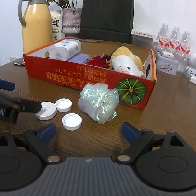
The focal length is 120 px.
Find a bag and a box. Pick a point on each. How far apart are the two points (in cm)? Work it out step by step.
Bag: at (98, 101), depth: about 16.7 cm
Box: at (74, 78), depth: about 24.9 cm
Offset in the image plane: about 6.2 cm
Depth offset = 24.9 - 16.7 = 8.2 cm
Straight-line distance = sqrt(offset in the image plane^2 + depth offset^2) = sqrt(6.2^2 + 8.2^2) = 10.3 cm
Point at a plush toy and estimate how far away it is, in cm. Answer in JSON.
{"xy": [126, 62], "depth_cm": 24.9}
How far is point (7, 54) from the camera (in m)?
1.104
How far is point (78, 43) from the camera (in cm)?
33.2
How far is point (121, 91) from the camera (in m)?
0.216
